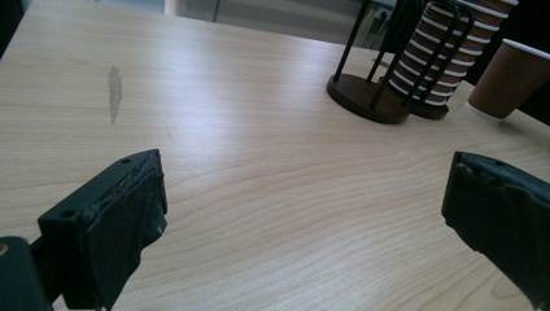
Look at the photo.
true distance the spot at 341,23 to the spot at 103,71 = 184.3cm
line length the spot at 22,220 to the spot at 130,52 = 21.2cm
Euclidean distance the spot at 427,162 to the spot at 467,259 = 11.4cm
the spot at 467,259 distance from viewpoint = 18.0cm
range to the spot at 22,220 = 12.1cm
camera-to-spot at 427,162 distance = 27.4cm
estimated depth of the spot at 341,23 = 180.4cm
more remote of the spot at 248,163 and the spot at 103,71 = the spot at 103,71
